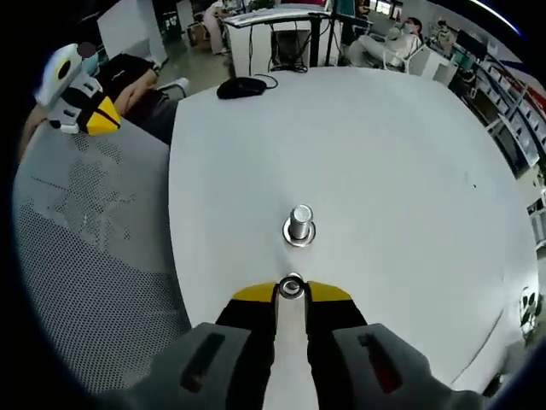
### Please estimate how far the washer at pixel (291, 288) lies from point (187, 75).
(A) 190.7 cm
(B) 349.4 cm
B

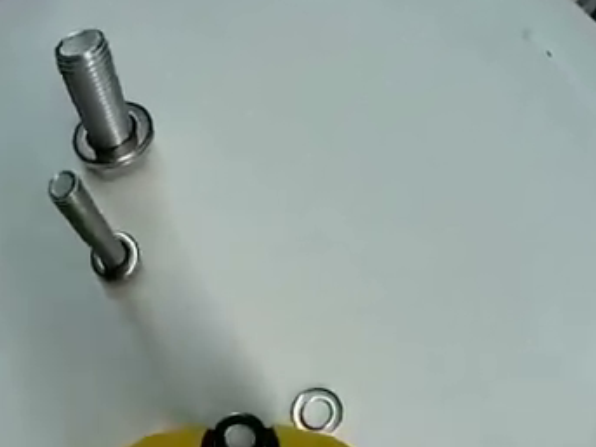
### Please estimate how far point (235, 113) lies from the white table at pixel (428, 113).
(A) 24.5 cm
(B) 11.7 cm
B

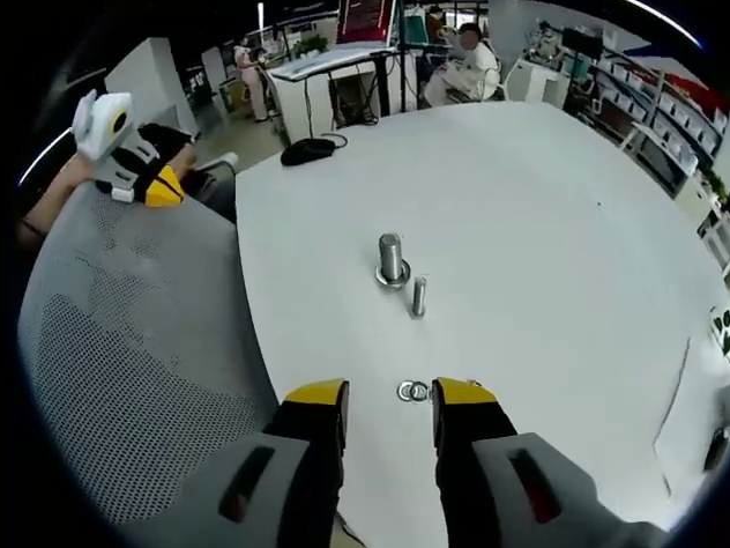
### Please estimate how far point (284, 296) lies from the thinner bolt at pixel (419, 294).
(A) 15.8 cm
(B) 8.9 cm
A

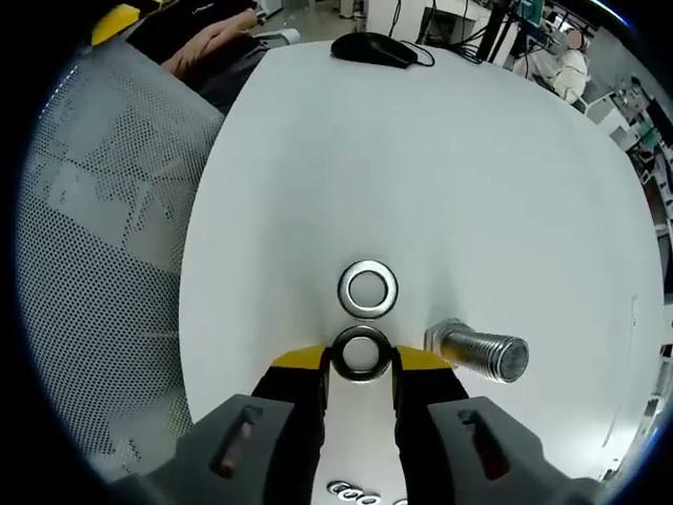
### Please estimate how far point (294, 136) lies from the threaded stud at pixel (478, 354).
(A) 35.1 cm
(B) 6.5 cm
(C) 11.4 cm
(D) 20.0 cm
D

